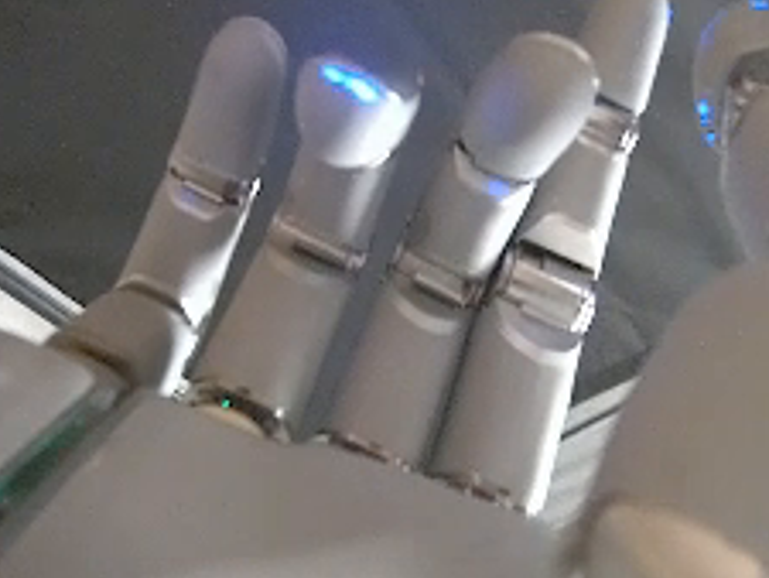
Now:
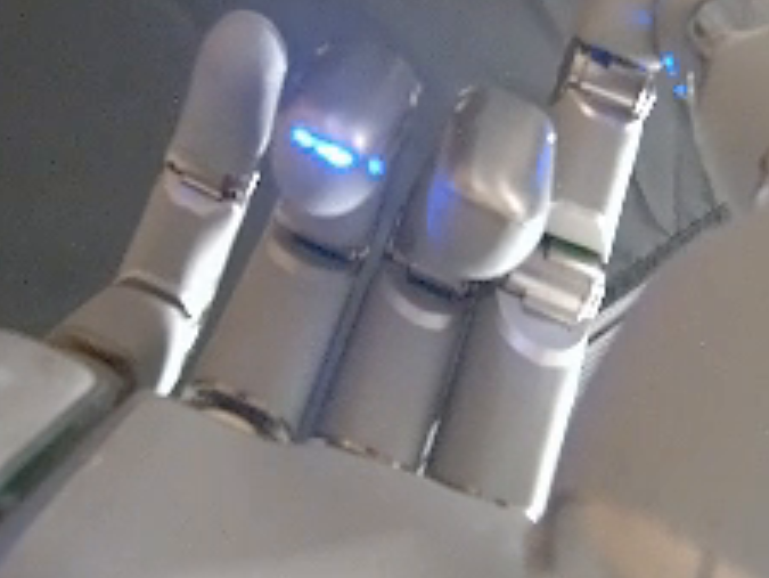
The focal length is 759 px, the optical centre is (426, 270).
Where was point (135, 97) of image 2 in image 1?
hidden
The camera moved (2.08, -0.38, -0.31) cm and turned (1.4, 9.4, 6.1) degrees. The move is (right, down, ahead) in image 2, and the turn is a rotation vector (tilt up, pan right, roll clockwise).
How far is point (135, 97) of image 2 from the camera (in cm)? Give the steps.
In image 1: hidden, so can't triangulate
Depth ≈ 53.5 cm
